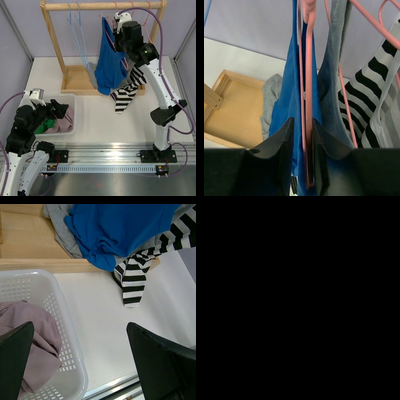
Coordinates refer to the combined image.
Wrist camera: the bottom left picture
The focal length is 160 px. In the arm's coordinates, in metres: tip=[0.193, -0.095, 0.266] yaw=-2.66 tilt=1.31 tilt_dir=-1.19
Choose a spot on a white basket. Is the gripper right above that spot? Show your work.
White basket: at (71, 339)
Where the gripper would land: (47, 349)
Offset right in the picture: about 0.041 m
Offset up in the picture: about 0.019 m
Picture right, in the arm's axes = (cos(yaw), sin(yaw)) = (cos(-2.66), sin(-2.66)) = (-0.886, -0.463)
Picture up, in the arm's axes = (-sin(yaw), cos(yaw)) = (0.463, -0.886)
Move = offset right * picture right + offset up * picture up = 0.041 * (-0.886, -0.463) + 0.019 * (0.463, -0.886) = (-0.028, -0.036) m
New position = tip + move = (0.193, -0.095) + (-0.028, -0.036) = (0.165, -0.131) m
Length of the move = sqrt((-0.028)^2 + (-0.036)^2) = 0.046 m
Lined up (within 0.02 m)? 0.046 >= 0.02, so no
